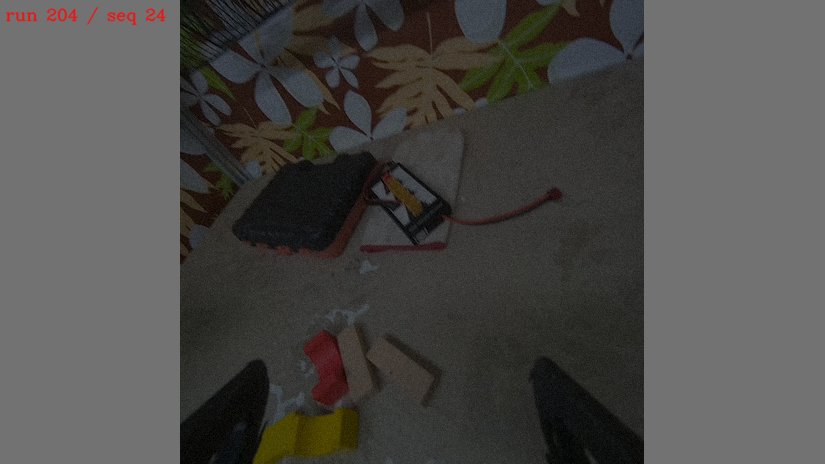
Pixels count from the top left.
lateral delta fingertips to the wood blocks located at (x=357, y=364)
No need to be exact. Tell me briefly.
4 centimeters to the left, more or less.

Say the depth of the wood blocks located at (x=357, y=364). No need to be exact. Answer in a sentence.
The depth is 29 centimeters.

